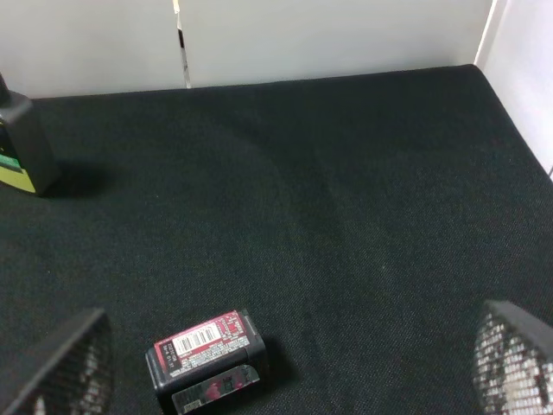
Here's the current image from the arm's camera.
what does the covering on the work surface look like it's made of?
It looks like woven fabric.
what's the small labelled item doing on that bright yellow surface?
the surface is black, not yellow
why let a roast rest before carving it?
Resting lets the juices settle back into the meat so less runs out when it's cut.
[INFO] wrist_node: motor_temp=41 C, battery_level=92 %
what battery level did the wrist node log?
92 %
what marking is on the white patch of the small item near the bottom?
a barcode
what is distance of the point at column 140, row 134 to the camera
Approx. 60.3 cm
